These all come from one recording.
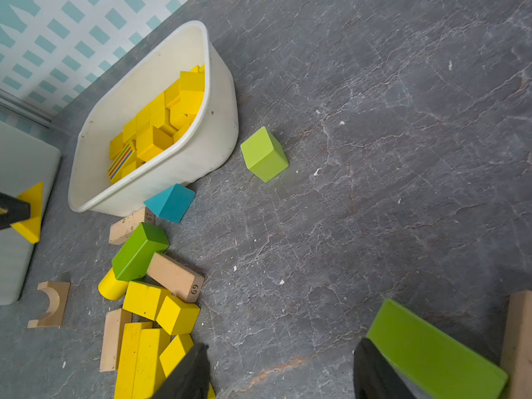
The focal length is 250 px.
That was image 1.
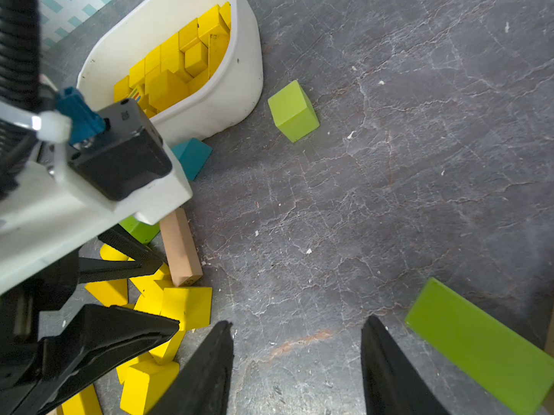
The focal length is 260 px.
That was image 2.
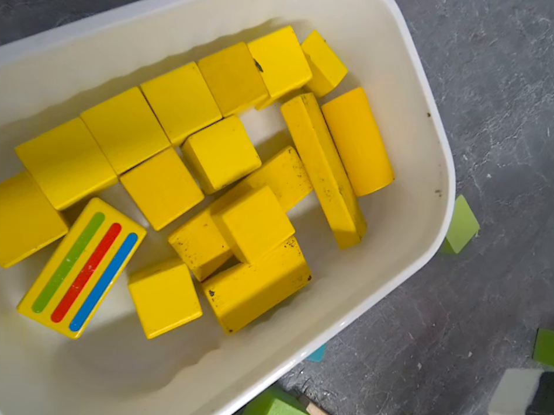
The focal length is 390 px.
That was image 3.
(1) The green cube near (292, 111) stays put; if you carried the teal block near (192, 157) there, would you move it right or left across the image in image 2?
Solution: right
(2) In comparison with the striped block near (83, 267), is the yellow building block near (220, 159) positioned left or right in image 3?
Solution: right
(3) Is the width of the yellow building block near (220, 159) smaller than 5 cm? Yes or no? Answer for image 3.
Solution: yes
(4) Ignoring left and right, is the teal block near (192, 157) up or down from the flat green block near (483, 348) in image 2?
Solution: up
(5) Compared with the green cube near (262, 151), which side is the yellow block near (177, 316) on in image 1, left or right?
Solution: left
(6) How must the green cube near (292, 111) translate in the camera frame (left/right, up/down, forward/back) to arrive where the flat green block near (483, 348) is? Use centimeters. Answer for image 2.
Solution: 9.2 cm to the right; 13.2 cm down; 8.4 cm back
